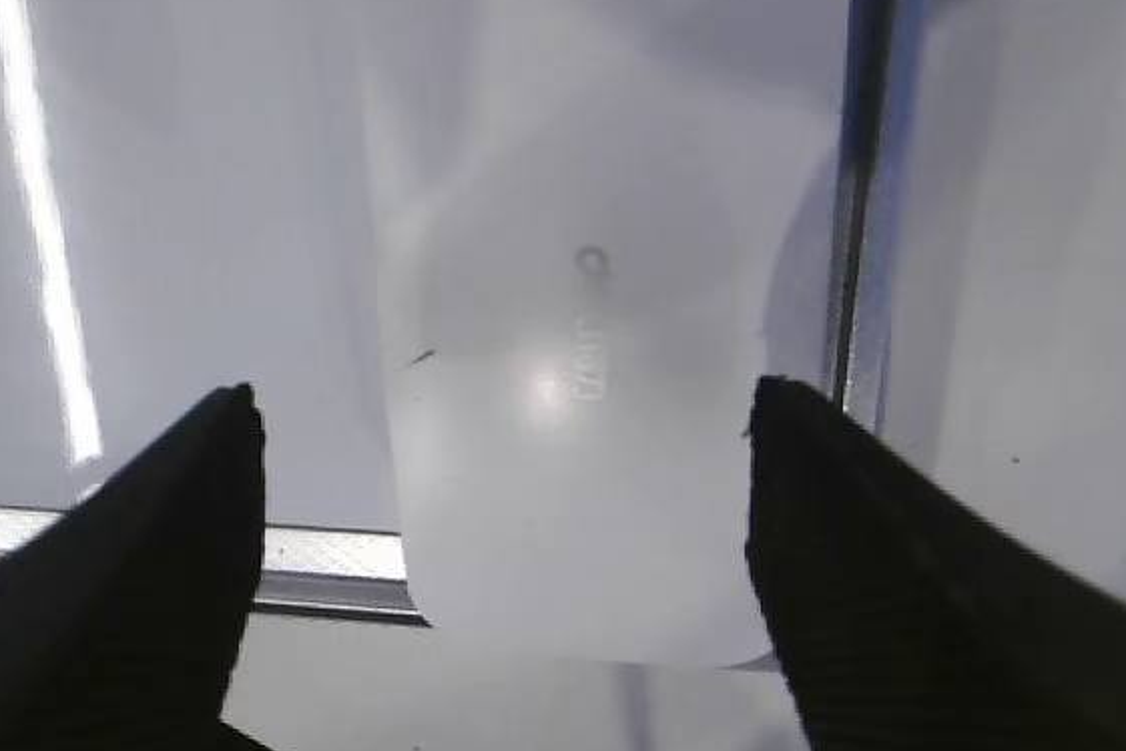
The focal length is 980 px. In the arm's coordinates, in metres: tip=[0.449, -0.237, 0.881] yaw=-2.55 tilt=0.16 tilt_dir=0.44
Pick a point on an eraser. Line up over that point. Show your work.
Eraser: at (597, 237)
Spot straight below the gripper: (521, 356)
Error right in the image ≈ 0.010 m
Error up in the image ≈ 0.017 m
Image right, in the arm's axes = (cos(yaw), sin(yaw)) = (cos(-2.55), sin(-2.55)) = (-0.830, -0.558)
Image up, in the arm's axes = (-sin(yaw), cos(yaw)) = (0.558, -0.830)
Move = error right × image right + error up × image up = 0.010 × (-0.830, -0.558) + 0.017 × (0.558, -0.830) = (0.001, -0.020) m
New position = tip + move = (0.449, -0.237) + (0.001, -0.020) = (0.450, -0.257) m
Distance to move = √(0.001² + (-0.020)²) = 0.02002 m
Lined up before the move (within 0.02 m)? 0.02002 ≥ 0.02, so no
